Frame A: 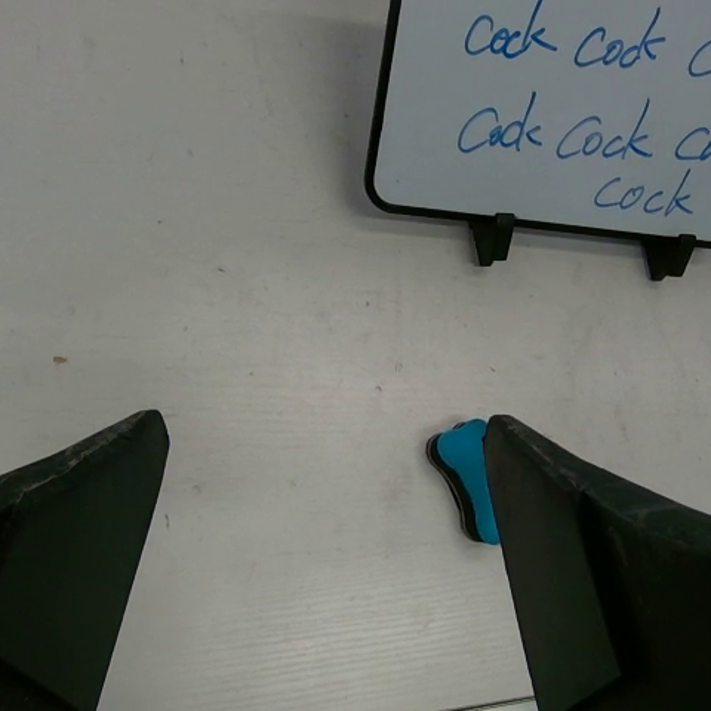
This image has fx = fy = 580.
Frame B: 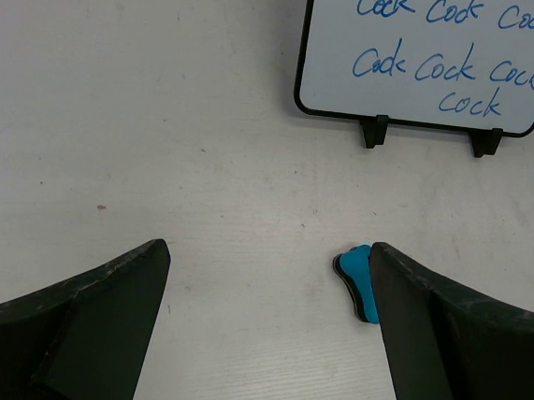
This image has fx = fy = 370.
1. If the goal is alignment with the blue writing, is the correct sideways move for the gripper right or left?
right
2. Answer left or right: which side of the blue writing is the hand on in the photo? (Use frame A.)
left
